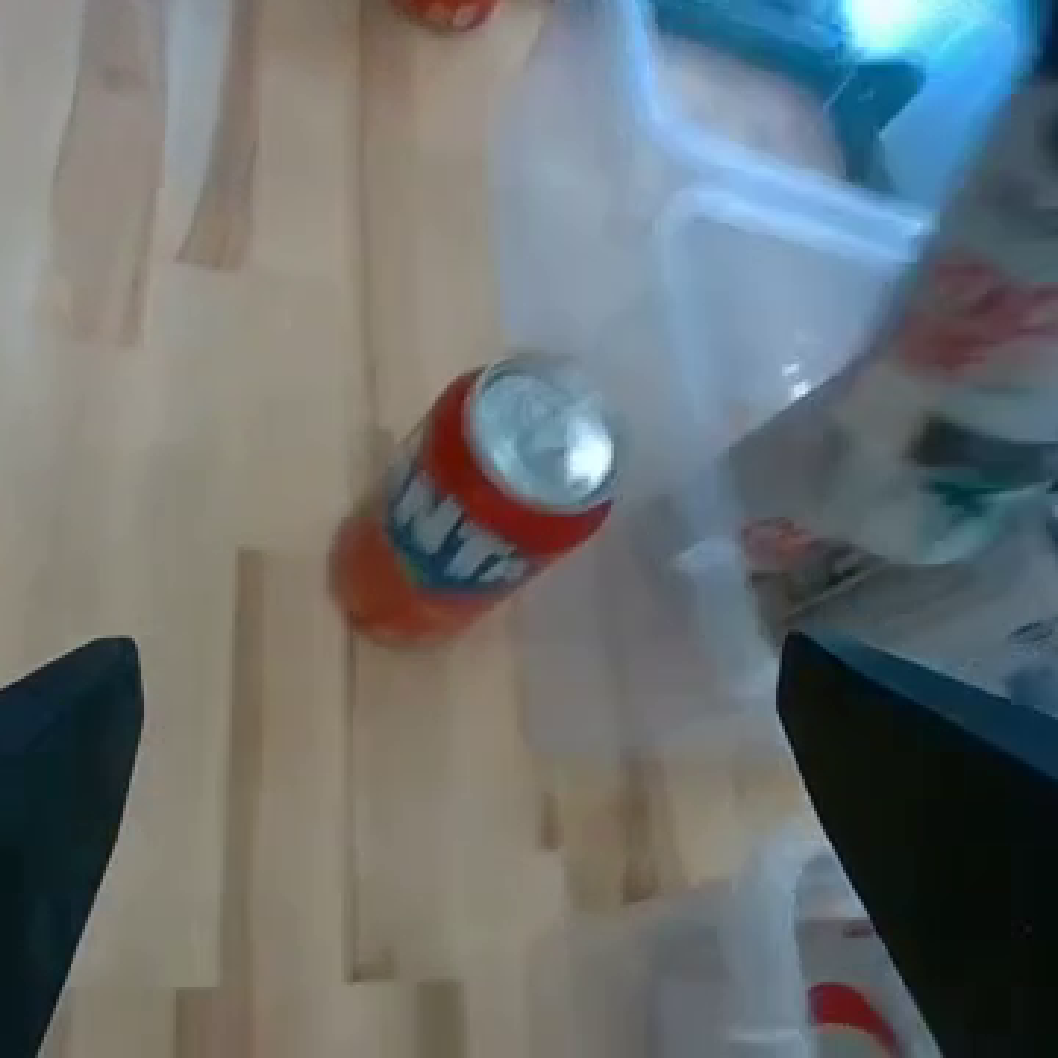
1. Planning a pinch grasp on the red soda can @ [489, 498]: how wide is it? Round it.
2 inches.
